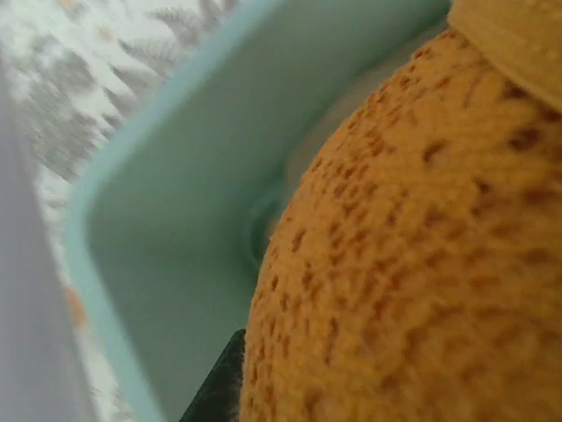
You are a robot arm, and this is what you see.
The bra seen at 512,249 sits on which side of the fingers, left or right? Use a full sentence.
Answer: Aligning the TCP with the bra seen at 512,249 requires a shift to the right.
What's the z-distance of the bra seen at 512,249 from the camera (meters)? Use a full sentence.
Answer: The photo places the bra seen at 512,249 at a depth of 0.051 m.
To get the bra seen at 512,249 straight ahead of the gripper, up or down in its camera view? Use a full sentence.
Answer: In the wrist camera frame, the gripper points at the bra seen at 512,249 by going up.
